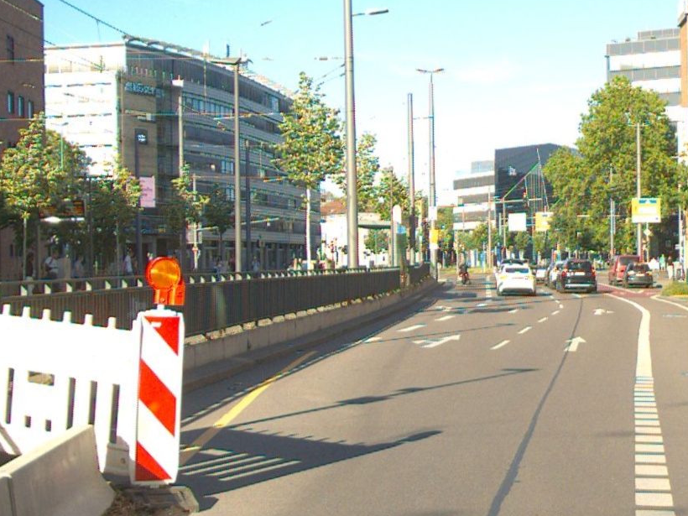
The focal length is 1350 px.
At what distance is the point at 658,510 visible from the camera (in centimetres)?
860

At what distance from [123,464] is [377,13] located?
3346 centimetres

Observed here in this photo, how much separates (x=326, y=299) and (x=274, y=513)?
24965 mm

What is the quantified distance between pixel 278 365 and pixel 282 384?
11.7 feet

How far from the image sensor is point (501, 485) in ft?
31.5

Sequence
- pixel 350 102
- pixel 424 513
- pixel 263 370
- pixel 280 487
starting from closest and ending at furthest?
pixel 424 513 < pixel 280 487 < pixel 263 370 < pixel 350 102

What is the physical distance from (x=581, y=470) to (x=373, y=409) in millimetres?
4863

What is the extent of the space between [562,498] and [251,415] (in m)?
6.03

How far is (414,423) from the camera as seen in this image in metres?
13.7

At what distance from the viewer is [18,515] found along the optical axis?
678 cm

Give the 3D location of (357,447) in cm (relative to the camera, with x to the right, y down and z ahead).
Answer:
(12, 157, 1184)

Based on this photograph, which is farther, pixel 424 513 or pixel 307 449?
pixel 307 449

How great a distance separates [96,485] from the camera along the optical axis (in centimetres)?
855

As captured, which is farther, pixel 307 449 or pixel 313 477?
pixel 307 449

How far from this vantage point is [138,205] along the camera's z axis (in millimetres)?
57284

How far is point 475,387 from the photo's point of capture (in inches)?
718

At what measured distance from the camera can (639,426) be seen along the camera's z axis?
13292 mm

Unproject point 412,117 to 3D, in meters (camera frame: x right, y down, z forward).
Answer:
(3.57, -7.08, 71.31)

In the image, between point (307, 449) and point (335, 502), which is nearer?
point (335, 502)

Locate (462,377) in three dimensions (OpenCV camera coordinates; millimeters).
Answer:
(1743, 1677, 19852)

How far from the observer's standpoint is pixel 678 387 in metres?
18.3

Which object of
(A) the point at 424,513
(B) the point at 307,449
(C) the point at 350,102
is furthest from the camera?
(C) the point at 350,102

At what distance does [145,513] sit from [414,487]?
2.05m
